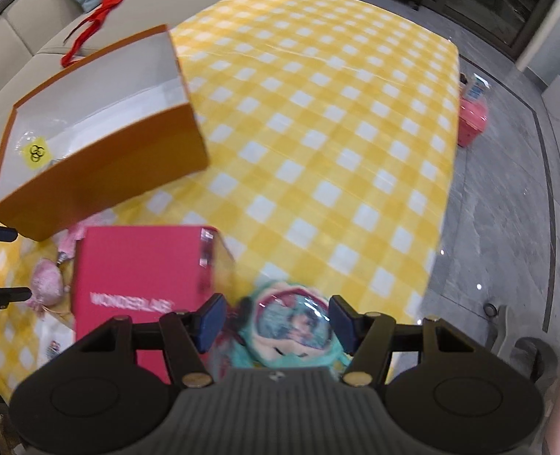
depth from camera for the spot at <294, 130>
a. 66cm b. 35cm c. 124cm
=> b. 35cm
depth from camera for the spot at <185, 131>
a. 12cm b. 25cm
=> b. 25cm
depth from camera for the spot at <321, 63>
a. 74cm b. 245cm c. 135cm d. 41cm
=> d. 41cm
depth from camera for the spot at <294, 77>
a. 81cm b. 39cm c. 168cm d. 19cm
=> b. 39cm
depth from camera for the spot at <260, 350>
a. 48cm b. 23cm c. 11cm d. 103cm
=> b. 23cm
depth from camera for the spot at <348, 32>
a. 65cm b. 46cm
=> b. 46cm
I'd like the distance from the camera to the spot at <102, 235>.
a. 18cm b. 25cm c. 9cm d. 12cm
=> a. 18cm
